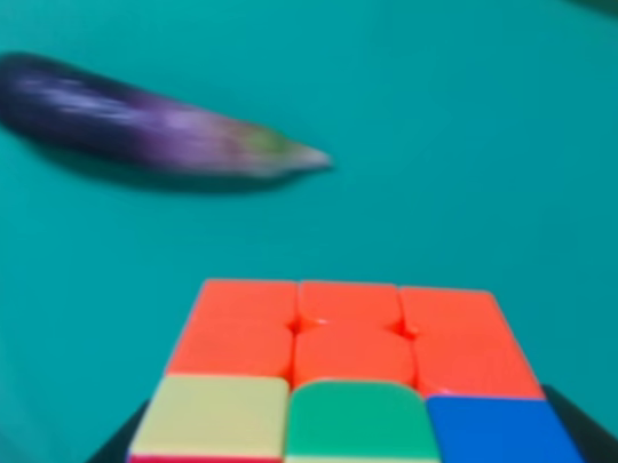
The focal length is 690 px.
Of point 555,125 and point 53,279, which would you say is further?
point 53,279

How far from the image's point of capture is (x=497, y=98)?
33.4 centimetres

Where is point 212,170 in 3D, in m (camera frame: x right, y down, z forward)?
(-0.046, -0.029, 0.330)

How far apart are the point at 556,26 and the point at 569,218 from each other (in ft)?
0.298

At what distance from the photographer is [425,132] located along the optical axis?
33.9cm

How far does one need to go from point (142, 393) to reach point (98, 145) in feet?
0.425

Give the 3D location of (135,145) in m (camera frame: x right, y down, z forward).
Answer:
(-0.081, -0.040, 0.326)

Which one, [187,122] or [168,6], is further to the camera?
[168,6]

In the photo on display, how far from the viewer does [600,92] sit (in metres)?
0.329

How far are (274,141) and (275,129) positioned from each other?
0.071 feet

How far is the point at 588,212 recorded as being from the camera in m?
0.331

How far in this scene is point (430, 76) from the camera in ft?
1.108

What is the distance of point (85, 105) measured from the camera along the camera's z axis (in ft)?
1.062

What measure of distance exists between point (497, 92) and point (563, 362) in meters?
0.135

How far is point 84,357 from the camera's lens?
0.364 meters

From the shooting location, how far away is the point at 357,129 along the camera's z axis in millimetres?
343

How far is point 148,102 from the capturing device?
1.063 ft

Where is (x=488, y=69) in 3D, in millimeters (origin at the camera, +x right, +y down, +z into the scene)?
(86, -78, 334)

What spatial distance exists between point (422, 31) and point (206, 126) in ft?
0.374

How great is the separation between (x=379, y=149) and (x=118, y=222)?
13.9cm
